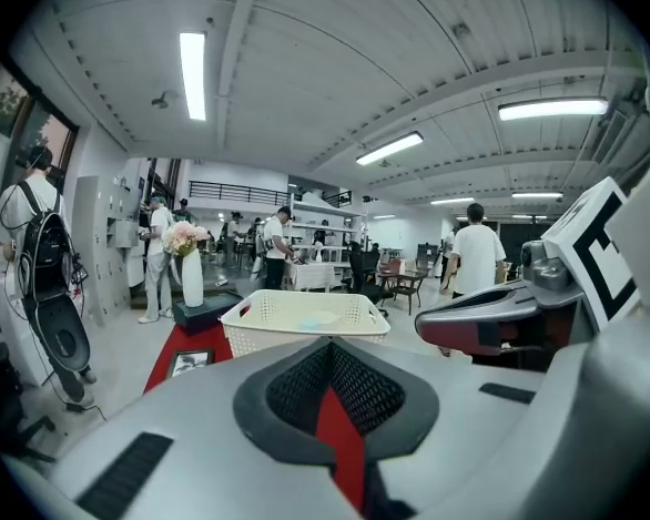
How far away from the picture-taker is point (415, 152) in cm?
250.9

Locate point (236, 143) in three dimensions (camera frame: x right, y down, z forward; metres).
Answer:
(-1.619, -2.120, 2.488)

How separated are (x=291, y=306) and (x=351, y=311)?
198mm

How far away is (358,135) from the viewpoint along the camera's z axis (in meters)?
2.187

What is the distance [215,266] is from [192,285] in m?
4.368

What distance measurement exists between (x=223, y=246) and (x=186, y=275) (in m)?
4.220

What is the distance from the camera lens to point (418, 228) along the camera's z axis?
191.03 inches

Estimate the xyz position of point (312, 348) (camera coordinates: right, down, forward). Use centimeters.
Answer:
(-0.8, 5.3, 9.4)

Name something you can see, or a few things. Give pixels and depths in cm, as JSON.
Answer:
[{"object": "basket", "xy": [265, 317], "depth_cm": 53.4}]

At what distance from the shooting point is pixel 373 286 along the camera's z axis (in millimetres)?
2279

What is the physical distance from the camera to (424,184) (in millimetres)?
3741

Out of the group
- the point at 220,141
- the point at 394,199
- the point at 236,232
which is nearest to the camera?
the point at 220,141

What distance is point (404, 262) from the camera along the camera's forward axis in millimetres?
2585

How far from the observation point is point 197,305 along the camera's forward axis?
0.502 metres

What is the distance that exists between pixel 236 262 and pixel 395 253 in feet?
15.107

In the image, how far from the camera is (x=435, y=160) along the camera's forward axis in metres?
2.625

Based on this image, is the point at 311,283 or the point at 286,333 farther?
the point at 311,283

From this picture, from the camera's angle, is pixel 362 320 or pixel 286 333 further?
pixel 362 320
